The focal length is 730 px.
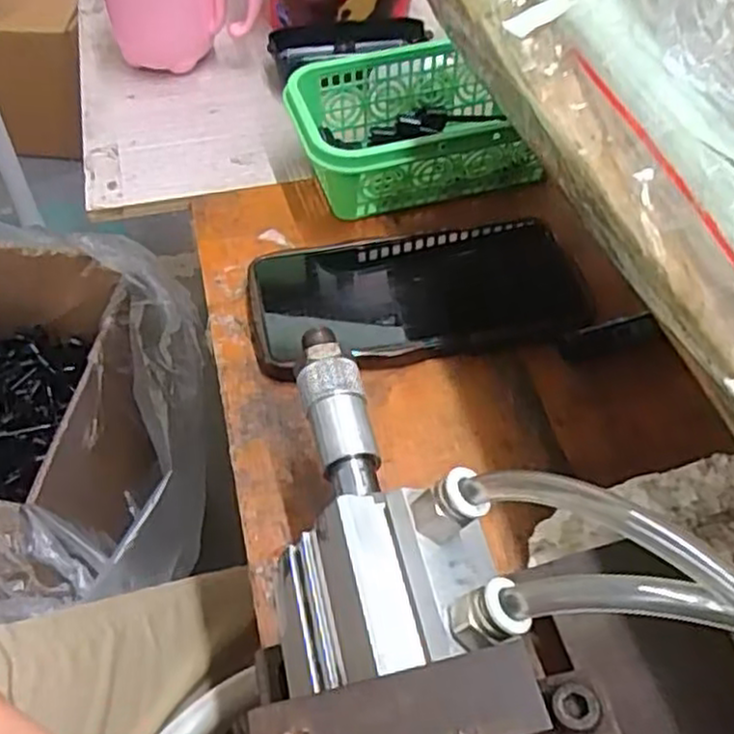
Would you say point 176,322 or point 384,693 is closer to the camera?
point 384,693

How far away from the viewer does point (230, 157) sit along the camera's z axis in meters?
0.461

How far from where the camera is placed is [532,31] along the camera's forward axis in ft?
0.945

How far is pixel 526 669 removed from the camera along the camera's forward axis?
0.581 ft

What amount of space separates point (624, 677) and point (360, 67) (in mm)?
346

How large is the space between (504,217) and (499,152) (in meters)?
0.036

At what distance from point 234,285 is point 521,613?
254 mm

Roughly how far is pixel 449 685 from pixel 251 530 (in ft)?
0.487

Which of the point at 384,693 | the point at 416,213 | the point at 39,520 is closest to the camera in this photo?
the point at 384,693

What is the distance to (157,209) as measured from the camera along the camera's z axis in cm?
44.2

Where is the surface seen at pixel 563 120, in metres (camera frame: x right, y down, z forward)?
(0.066, -0.086, 0.261)

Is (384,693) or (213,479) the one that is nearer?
(384,693)

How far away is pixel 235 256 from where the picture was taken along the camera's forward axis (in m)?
0.406

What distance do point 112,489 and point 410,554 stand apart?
0.555 meters

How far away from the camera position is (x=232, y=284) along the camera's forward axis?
0.394 metres

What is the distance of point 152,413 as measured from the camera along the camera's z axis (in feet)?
2.071

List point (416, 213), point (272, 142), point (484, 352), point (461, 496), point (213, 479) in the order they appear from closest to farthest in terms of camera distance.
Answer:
point (461, 496), point (484, 352), point (416, 213), point (272, 142), point (213, 479)

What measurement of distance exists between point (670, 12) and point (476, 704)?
220 millimetres

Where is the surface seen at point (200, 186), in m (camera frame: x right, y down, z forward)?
(-0.105, -0.113, 0.442)

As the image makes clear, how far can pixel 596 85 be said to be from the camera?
26.5cm

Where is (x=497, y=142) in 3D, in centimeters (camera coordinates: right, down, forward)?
(6.7, -12.1, 40.0)

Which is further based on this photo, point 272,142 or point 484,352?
point 272,142

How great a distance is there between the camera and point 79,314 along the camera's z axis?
84.9 centimetres
